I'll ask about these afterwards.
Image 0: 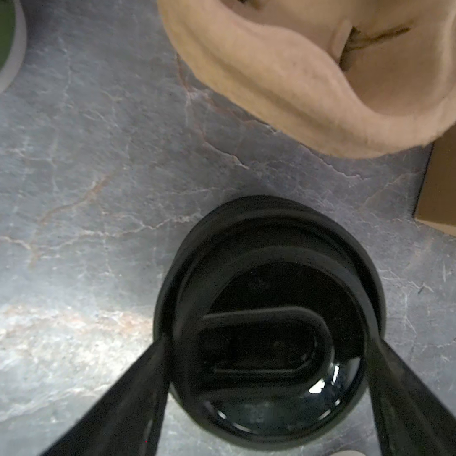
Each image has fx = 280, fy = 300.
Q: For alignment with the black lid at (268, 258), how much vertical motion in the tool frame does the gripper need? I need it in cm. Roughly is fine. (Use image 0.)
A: up 3 cm
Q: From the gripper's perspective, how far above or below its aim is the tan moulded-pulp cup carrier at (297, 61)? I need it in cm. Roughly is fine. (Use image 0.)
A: up 8 cm
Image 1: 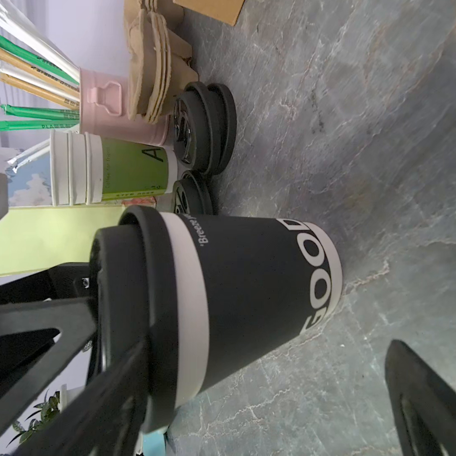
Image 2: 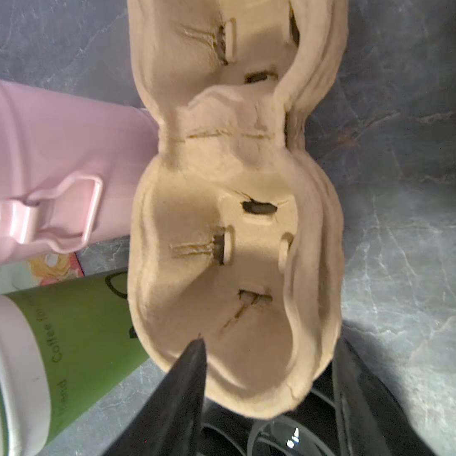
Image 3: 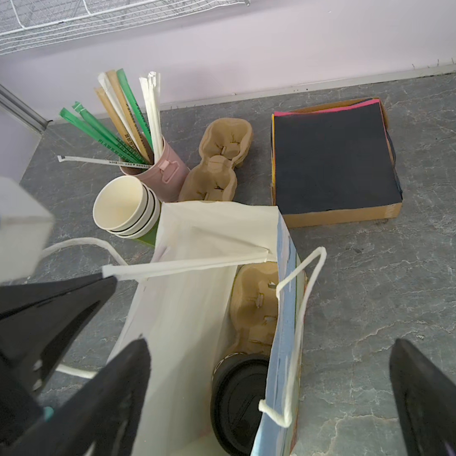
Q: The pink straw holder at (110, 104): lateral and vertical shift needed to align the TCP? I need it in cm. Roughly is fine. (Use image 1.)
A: left 22 cm and up 2 cm
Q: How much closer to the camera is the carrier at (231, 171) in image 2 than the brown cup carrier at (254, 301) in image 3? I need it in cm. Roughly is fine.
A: 34 cm
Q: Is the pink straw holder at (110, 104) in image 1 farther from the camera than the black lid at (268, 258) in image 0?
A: yes
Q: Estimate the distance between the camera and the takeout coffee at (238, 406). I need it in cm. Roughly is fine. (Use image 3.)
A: around 29 cm
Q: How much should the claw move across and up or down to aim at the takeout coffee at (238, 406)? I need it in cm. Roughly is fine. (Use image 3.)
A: left 3 cm and down 23 cm
